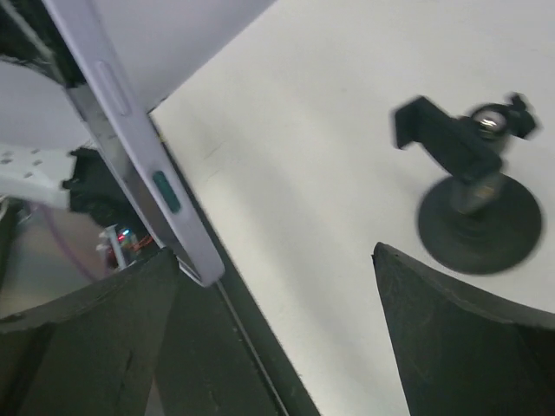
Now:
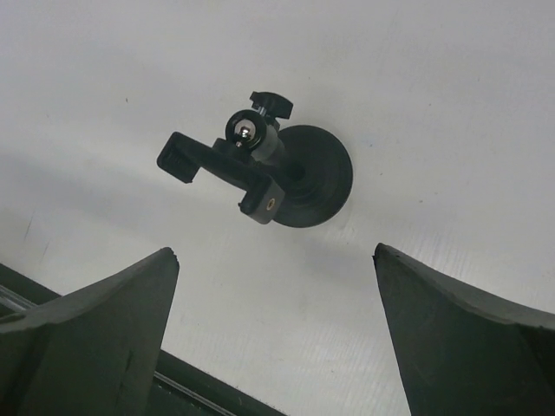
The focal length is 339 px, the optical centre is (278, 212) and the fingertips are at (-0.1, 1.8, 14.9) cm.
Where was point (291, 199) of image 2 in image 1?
[455, 234]
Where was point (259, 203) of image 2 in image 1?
[481, 179]
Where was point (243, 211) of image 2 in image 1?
[461, 179]
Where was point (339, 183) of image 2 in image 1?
[515, 247]
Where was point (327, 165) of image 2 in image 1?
[512, 224]
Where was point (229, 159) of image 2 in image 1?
[466, 131]
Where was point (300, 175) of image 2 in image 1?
[479, 218]
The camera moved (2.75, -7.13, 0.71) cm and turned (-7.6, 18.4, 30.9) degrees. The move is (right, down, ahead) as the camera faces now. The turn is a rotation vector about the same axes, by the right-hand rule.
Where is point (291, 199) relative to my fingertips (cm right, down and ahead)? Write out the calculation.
In image 1: (455, 234)
Lens distortion: small
Without the rotation = (455, 234) rotated by (7.6, -18.4, -30.9) degrees = (315, 132)
Parallax in y = 132 − 199 = -67 px
Pixels from centre = 132 − 212 = -80 px
Depth = (focal length × move down − pixels from centre × move ahead) ÷ parallax = (339 × (-7.13) − (-80) × 0.71) ÷ (-67) = (-2417.07 − (-56.8)) ÷ (-67) = -2360.27 ÷ (-67) = 35.2 cm
Right of the camera = (x − centre x) × depth ÷ focal length = (291 − 278) × 35.2 ÷ 339 = 1.3 cm
Down from the camera = (y − centre y) × depth ÷ focal length = (199 − 212) × 35.2 ÷ 339 = -1.3 cm
Offset = (right, down, depth) − fingertips = (1.3, -1.3, 35.2) − (-0.1, 1.8, 14.9) = (1.4, -3.1, 20.3) cm
Between the fingers? no
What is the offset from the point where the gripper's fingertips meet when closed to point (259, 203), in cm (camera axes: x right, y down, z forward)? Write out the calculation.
In image 1: (481, 179)
Lens distortion: small
Without the rotation = (481, 179) rotated by (7.6, -18.4, -30.9) degrees = (311, 75)
Parallax in y = 75 − 203 = -128 px
Pixels from centre = 75 − 212 = -137 px
Depth = (focal length × move down − pixels from centre × move ahead) ÷ parallax = (339 × (-7.13) − (-137) × 0.71) ÷ (-128) = (-2417.07 − (-97.27)) ÷ (-128) = -2319.8 ÷ (-128) = 18.1 cm
Right of the camera = (x − centre x) × depth ÷ focal length = (259 − 278) × 18.1 ÷ 339 = -1.0 cm
Down from the camera = (y − centre y) × depth ÷ focal length = (203 − 212) × 18.1 ÷ 339 = -0.5 cm
Offset = (right, down, depth) − fingertips = (-1.0, -0.5, 18.1) − (-0.1, 1.8, 14.9) = (-0.9, -2.3, 3.2) cm
Between the fingers? no
